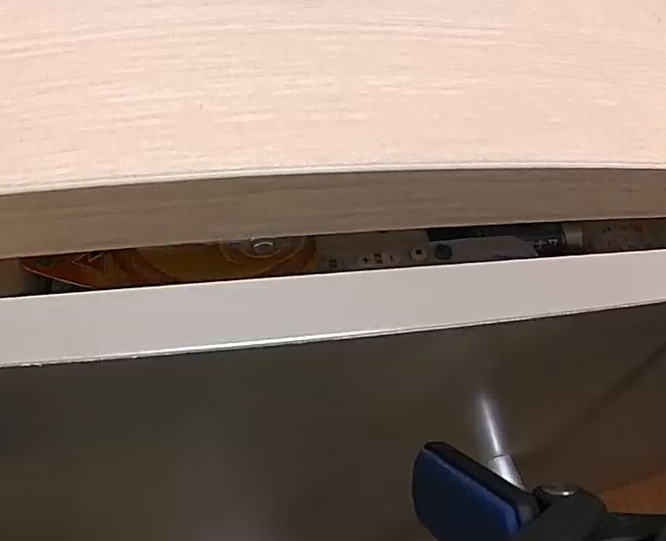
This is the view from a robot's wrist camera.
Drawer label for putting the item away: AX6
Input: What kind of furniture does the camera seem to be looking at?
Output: A desk or cabinet with a slightly open drawer
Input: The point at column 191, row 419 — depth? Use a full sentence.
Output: From the lens, the point at column 191, row 419 is about 0.114m away.
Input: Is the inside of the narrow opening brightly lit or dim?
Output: It is dim and shadowy compared with the pale surface above it.
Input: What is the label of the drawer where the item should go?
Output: AX6
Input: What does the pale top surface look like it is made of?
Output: Light wood or wood-effect laminate
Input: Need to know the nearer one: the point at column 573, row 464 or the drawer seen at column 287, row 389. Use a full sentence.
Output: When the point at column 573, row 464 and the drawer seen at column 287, row 389 are compared by distance to the camera, the closer is the drawer seen at column 287, row 389.
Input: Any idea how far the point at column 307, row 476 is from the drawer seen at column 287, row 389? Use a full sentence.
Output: In the real scene, the point at column 307, row 476 and the drawer seen at column 287, row 389 are separated by 0.038m, point to point.
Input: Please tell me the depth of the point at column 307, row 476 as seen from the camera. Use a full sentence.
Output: Relative to the camera, the point at column 307, row 476 sits at a depth of 0.143m.
